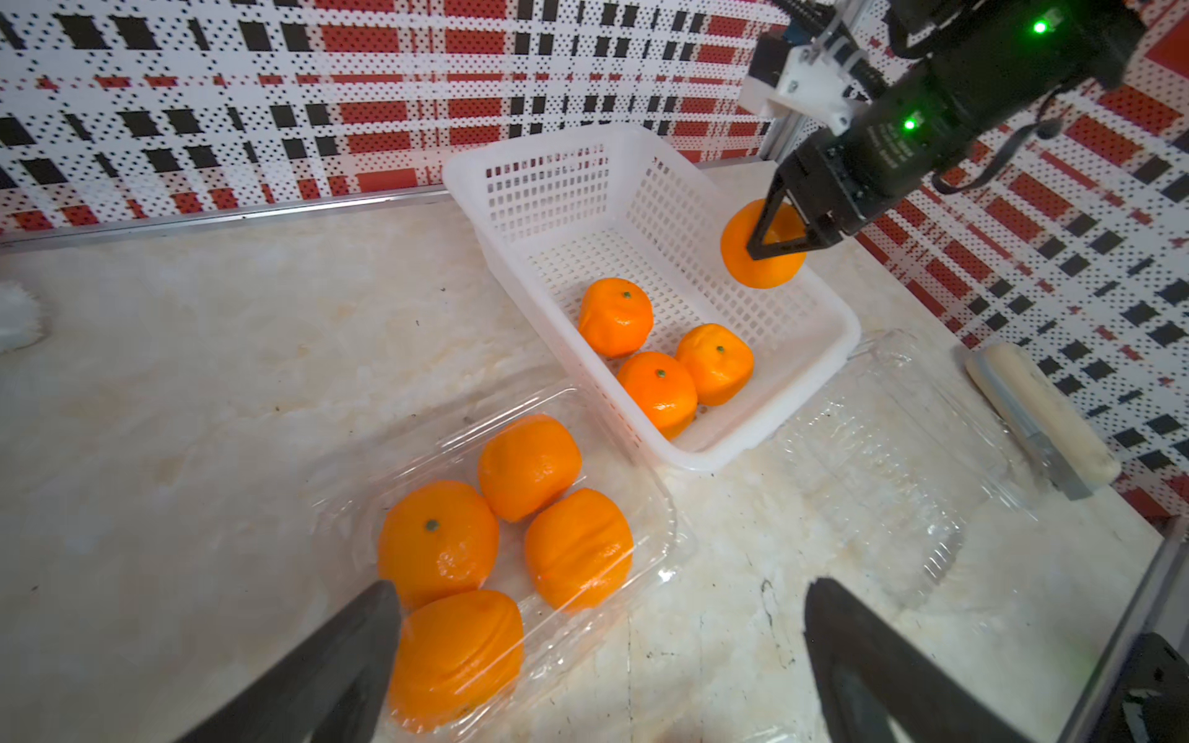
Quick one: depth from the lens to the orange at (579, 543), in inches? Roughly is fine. 11 in
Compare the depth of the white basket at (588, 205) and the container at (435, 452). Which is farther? The white basket
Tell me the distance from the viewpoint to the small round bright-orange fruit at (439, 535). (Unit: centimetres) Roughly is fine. 25 cm
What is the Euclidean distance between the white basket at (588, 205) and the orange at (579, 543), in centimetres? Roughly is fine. 36 cm
